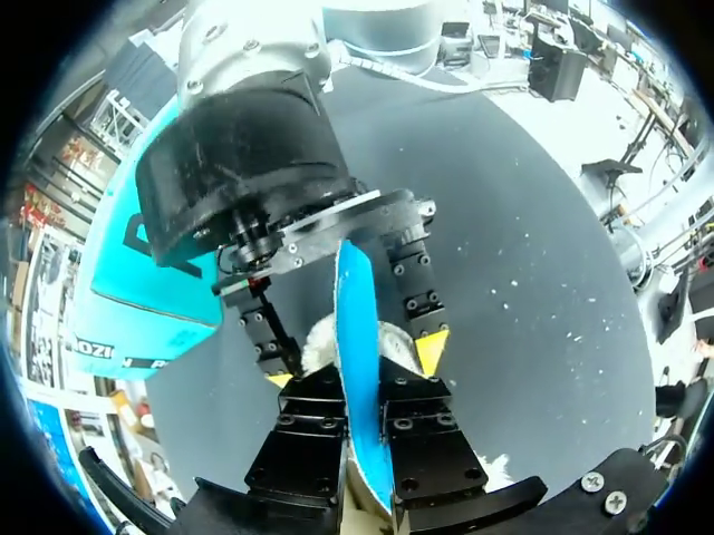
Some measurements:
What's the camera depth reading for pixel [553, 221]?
about 157 mm
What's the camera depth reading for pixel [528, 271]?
about 153 mm
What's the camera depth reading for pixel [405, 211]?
about 102 mm
